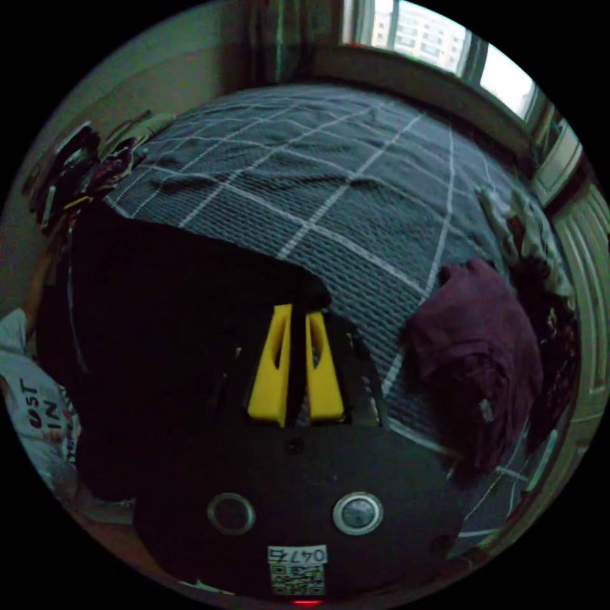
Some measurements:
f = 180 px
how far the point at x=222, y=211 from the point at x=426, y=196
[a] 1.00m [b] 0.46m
[b] 0.46m
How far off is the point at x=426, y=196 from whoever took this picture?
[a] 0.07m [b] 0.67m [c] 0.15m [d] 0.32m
[d] 0.32m
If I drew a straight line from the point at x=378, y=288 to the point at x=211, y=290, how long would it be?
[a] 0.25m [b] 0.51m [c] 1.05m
[a] 0.25m
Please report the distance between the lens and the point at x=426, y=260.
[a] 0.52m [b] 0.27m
[b] 0.27m
